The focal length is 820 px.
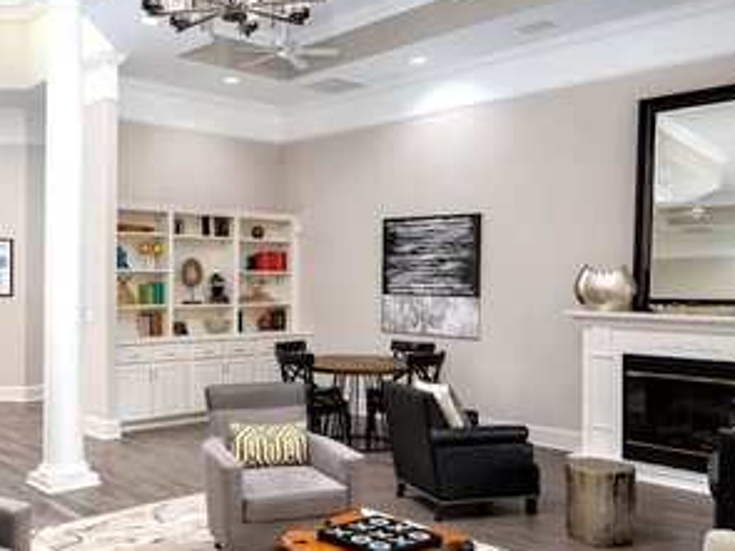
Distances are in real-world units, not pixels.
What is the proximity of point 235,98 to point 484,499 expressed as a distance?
19.4ft

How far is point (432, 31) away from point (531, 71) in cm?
116

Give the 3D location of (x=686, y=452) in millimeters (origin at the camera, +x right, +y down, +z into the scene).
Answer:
(2399, 1378, 6602)

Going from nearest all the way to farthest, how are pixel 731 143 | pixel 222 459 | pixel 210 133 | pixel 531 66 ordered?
1. pixel 222 459
2. pixel 731 143
3. pixel 531 66
4. pixel 210 133

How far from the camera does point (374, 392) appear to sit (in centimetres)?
736

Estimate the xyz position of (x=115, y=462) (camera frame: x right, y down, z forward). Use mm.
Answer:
(-2094, 1550, 6507)

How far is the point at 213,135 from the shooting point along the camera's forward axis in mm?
9582

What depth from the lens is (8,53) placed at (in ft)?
28.2

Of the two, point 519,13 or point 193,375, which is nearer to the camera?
point 519,13

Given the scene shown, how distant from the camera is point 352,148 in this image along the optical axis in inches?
376

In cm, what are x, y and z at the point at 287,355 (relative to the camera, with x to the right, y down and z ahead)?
(-78, 77, 782)

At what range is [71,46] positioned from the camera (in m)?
5.98

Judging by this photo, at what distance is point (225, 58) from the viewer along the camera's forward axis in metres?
8.12

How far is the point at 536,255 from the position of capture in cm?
795

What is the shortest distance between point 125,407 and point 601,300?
14.8 feet

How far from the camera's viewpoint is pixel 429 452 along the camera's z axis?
5317 mm

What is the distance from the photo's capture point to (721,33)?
6.86 meters

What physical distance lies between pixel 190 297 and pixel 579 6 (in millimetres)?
4800

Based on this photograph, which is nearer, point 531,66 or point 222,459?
point 222,459

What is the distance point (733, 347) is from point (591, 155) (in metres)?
2.11

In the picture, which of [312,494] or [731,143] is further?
[731,143]

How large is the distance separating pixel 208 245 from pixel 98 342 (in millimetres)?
2056

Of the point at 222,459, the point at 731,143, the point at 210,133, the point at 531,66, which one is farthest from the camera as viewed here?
the point at 210,133
